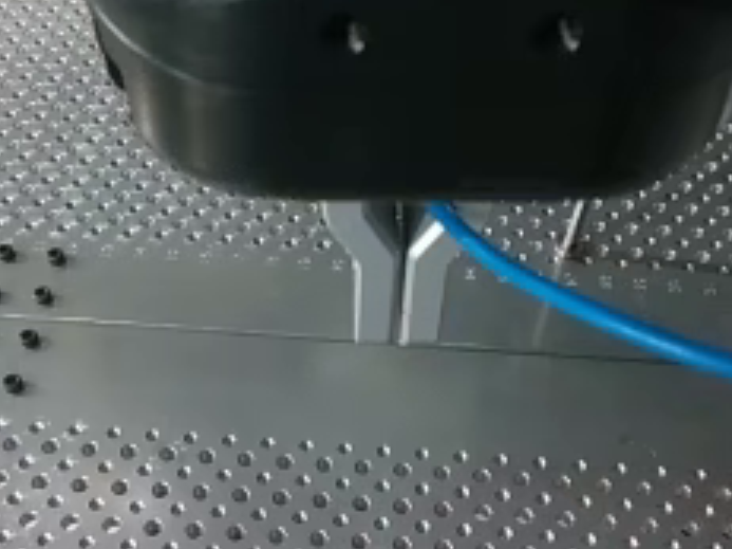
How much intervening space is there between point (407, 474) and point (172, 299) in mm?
170

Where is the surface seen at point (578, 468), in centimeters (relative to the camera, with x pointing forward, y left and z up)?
(49.7, -10.8, -9.8)

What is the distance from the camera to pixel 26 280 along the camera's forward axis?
1.820 ft

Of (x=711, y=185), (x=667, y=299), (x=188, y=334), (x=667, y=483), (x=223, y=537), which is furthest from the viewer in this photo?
(x=711, y=185)

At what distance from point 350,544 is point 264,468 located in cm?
5.8

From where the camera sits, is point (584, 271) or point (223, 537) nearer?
point (223, 537)

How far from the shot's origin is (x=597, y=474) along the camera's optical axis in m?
0.495

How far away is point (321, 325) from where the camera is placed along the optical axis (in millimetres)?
546

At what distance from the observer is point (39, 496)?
1.537ft

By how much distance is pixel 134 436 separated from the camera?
0.493 meters

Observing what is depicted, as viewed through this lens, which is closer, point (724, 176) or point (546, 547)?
point (546, 547)

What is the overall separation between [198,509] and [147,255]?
0.561ft

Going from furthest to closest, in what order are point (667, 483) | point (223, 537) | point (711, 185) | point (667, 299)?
point (711, 185) > point (667, 299) > point (667, 483) > point (223, 537)

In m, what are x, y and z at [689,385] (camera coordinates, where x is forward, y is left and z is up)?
(0.534, -0.176, -0.060)

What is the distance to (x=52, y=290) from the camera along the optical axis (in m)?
0.551

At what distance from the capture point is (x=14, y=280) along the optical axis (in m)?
0.554

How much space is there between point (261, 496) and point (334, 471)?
3.9 centimetres

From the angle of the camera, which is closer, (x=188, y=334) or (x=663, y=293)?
(x=188, y=334)

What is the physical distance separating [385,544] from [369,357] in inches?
4.31

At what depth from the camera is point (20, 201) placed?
596mm

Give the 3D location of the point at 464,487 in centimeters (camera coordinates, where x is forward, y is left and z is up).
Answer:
(48.5, -4.9, -10.6)

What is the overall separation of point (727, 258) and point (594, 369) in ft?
0.414

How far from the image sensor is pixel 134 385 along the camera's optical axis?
0.513 meters
